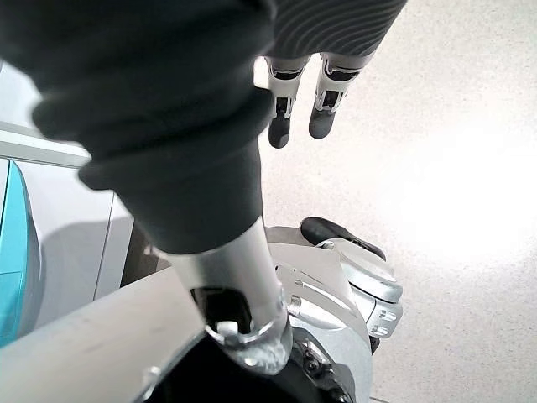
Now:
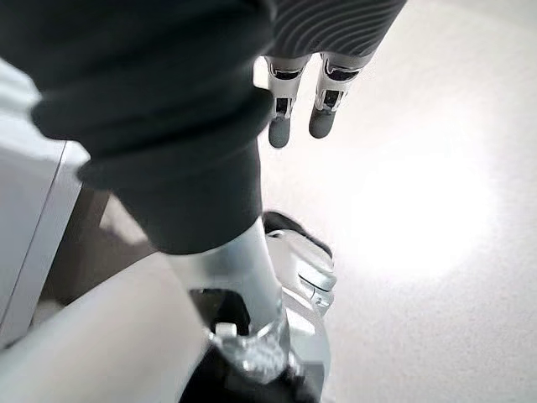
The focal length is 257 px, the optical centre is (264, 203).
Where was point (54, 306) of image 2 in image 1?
hidden
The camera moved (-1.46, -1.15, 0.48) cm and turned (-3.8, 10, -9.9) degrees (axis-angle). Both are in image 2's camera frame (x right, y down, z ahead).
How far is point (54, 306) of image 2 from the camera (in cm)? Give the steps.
In image 1: hidden, so can't triangulate
Depth ~ 72.4 cm
